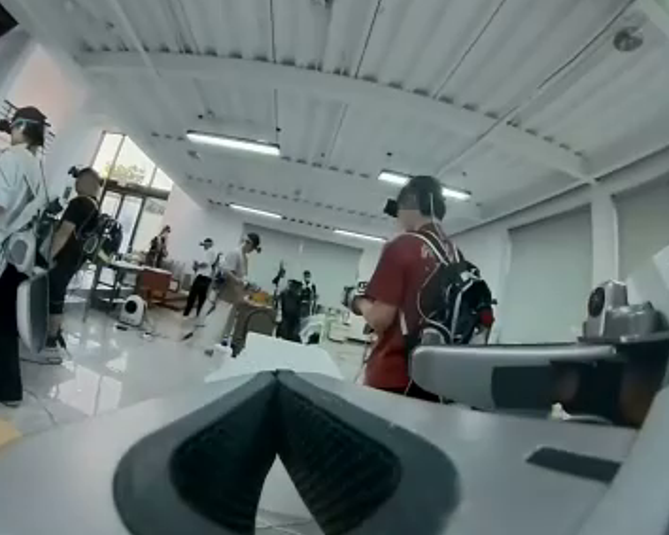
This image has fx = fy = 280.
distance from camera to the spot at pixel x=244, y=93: 8.1 ft
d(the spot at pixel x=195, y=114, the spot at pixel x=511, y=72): 10.8 ft
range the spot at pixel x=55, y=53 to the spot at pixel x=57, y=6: 1.6 ft
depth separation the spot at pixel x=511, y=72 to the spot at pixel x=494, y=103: 1.2 ft
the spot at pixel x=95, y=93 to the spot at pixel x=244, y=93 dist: 5.6 ft
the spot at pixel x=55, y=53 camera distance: 4.5 ft
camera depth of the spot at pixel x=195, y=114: 9.5 ft
